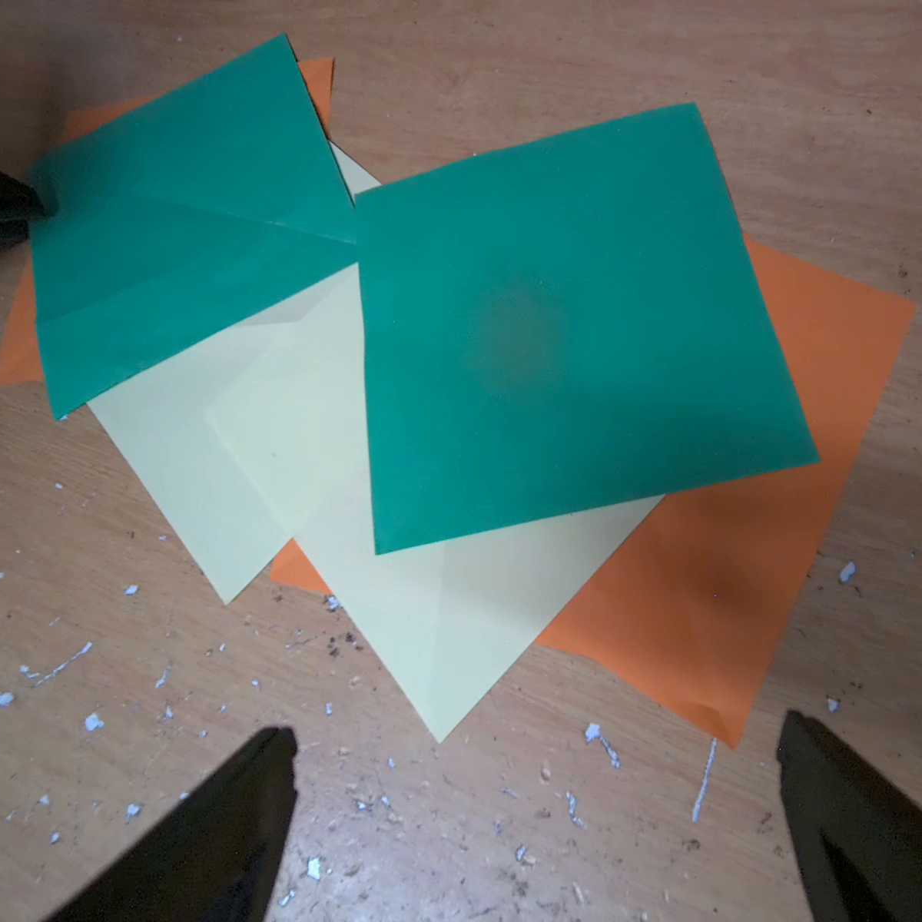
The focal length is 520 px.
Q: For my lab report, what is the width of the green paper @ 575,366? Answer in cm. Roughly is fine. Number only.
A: 19
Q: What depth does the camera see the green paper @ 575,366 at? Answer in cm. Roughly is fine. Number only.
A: 24
